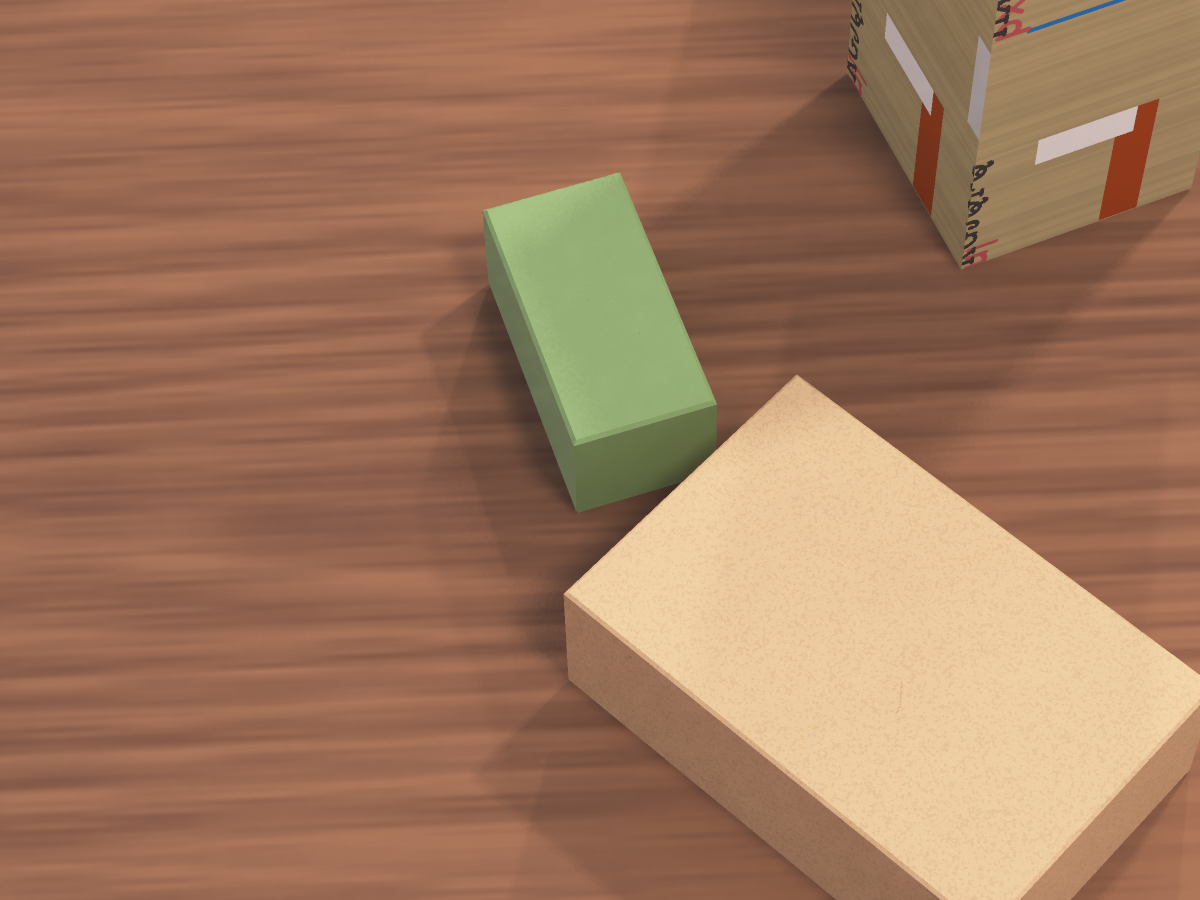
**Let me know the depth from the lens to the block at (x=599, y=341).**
about 754 millimetres

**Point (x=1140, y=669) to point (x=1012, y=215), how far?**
about 146 millimetres

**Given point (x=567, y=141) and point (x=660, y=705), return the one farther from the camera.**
point (x=567, y=141)

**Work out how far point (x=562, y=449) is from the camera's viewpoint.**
about 759 millimetres

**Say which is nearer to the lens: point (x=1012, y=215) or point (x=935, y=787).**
point (x=935, y=787)

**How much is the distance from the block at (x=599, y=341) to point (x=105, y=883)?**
about 173 millimetres

